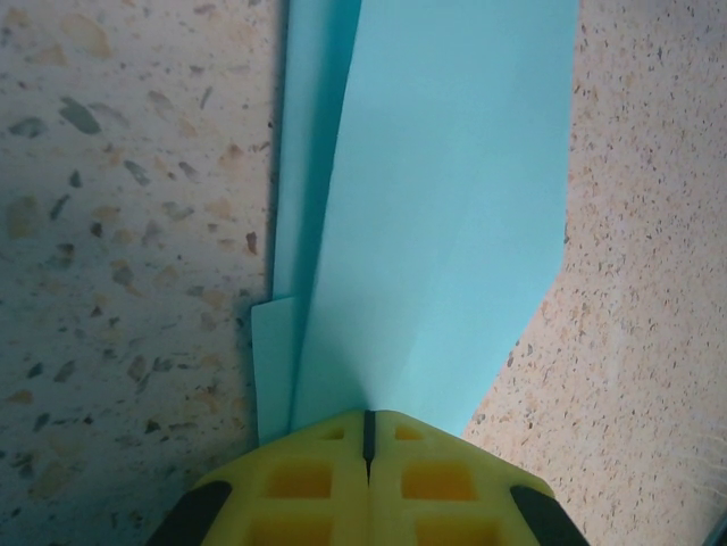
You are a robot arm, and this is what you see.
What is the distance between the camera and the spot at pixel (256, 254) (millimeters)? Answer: Close to 76 mm.
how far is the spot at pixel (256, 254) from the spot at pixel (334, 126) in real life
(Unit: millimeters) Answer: Around 27 mm, point to point.
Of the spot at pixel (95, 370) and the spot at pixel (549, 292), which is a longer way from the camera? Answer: The spot at pixel (549, 292) is more distant.
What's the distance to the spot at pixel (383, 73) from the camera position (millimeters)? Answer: The depth is 83 mm.
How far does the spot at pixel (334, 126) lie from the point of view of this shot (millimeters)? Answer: The camera is 79 mm from the spot at pixel (334, 126).
